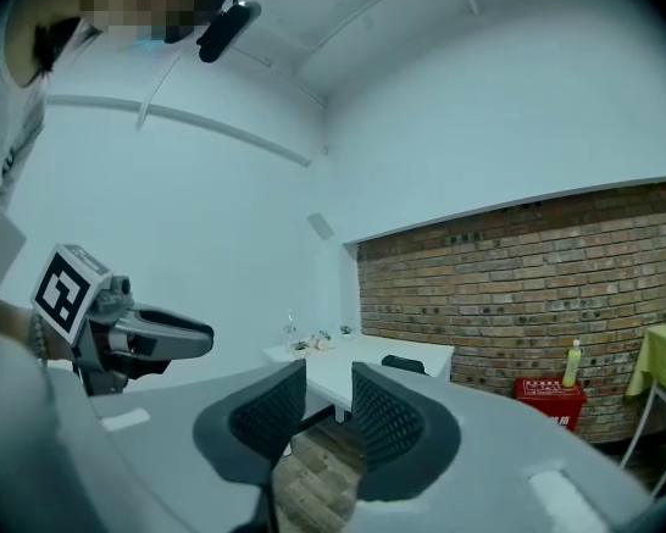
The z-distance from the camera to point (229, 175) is 38.9 inches.
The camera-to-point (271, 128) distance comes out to 45.5 inches.
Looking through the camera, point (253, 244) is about 41.4 inches away.
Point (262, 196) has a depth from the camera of 44.5 inches.
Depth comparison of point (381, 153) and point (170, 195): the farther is point (381, 153).
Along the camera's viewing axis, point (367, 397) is 3.4 inches out.
